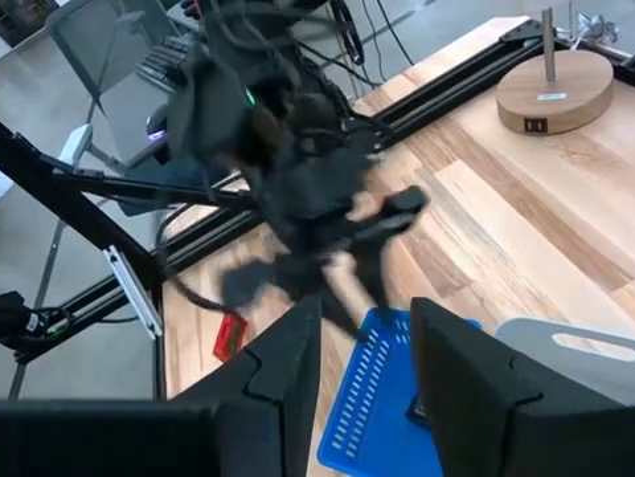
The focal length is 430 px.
Operator: The blue tray at 373,444 within 28 inches of the fingers' ends? Return a boolean.
Robot: True
